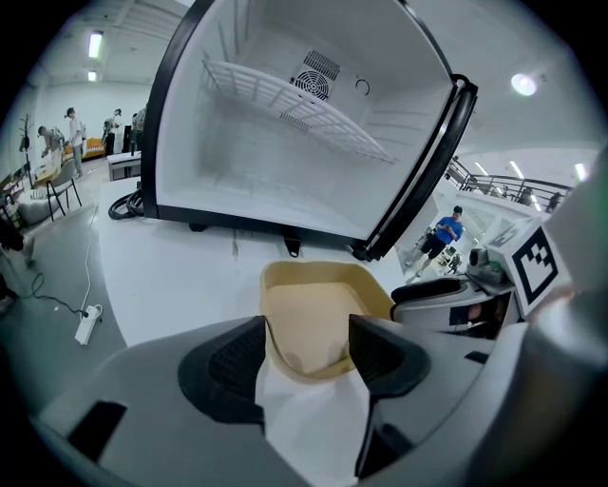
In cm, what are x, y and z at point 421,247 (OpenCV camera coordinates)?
(257.4, 6.3, 271.1)

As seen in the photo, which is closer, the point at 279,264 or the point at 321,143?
the point at 279,264

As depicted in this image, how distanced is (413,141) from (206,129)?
39.8cm

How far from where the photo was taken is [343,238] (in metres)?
0.28

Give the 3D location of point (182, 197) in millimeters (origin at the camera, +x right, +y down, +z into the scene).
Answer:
(-157, -61, 145)

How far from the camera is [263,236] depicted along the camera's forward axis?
0.800 ft

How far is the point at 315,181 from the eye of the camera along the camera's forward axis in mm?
392

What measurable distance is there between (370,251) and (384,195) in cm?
12.7

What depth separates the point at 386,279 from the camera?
1.041 ft

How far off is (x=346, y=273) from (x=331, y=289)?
1.02 inches

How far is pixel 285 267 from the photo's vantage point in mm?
138

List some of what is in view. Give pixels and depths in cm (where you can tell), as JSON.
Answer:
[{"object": "dark-edged door", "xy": [427, 162], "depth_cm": 20.4}, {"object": "white wire shelf", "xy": [294, 104]}, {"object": "round fan vent", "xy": [312, 86]}]

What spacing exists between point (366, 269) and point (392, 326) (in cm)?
9.6

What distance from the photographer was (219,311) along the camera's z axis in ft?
0.43

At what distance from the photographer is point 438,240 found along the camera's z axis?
2284 millimetres

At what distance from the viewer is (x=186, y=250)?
0.521 feet

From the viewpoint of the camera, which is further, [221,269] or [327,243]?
[327,243]

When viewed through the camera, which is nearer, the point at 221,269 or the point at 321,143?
the point at 221,269
